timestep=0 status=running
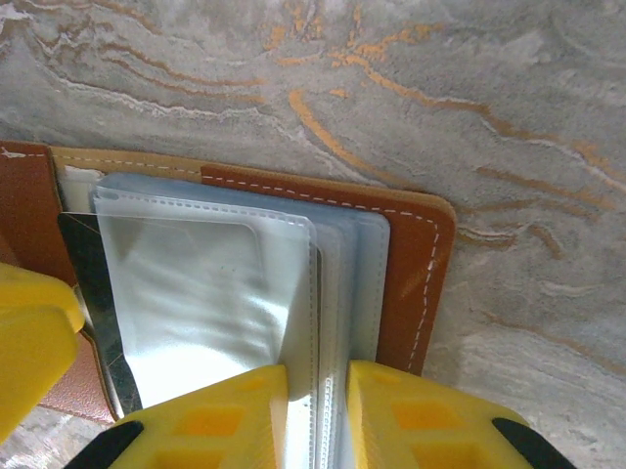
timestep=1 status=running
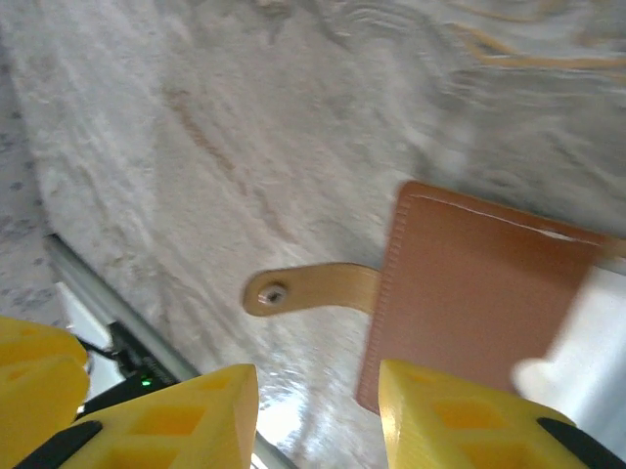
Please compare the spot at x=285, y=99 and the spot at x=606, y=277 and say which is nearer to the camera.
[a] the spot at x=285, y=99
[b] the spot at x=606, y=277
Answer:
b
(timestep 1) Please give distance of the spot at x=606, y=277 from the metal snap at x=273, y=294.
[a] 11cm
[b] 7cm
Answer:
a
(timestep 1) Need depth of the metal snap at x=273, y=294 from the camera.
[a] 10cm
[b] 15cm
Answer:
b
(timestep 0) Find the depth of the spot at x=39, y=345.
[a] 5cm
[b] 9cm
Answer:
b
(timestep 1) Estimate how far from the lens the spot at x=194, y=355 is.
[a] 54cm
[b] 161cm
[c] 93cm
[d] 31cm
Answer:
d
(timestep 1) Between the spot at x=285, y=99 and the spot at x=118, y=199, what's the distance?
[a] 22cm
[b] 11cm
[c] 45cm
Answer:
a
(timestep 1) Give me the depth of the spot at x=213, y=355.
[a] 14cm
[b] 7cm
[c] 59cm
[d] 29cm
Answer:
d
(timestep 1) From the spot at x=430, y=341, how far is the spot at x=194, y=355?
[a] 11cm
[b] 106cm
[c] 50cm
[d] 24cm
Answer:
d
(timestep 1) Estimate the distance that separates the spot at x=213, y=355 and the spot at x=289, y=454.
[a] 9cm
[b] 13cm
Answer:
a
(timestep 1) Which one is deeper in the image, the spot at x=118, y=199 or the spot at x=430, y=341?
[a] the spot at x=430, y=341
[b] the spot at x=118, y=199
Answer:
b
